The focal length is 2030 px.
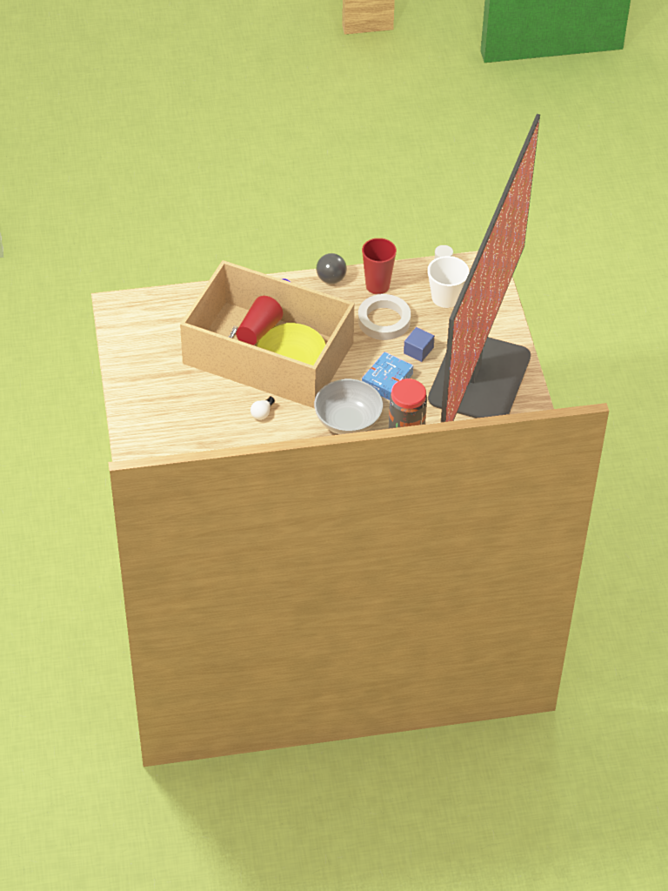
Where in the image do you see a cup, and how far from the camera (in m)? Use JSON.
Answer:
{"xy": [378, 264], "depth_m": 4.263}

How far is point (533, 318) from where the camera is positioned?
5.306 m

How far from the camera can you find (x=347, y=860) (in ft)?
14.083

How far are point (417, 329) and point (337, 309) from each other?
177 millimetres

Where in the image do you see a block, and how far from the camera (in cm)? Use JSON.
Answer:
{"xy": [418, 344], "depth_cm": 420.1}

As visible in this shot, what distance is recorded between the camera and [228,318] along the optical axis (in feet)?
14.085

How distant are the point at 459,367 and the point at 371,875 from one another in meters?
1.137

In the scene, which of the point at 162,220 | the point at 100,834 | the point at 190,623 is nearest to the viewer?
the point at 190,623

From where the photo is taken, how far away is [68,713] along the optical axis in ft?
14.816

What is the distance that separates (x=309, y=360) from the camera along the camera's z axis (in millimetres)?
4213

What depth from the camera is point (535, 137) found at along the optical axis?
402.9 centimetres

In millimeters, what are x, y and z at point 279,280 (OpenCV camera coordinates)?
(-112, -341, 4202)

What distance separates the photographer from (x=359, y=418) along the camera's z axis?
13.512ft

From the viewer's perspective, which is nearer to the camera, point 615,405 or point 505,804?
point 505,804

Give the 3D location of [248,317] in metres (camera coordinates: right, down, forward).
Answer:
(-0.176, -0.263, 4.168)

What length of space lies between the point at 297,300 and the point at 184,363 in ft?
0.876

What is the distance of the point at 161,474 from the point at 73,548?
118.8cm

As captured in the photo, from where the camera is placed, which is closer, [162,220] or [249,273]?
[249,273]

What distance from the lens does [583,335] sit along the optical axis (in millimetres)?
5270
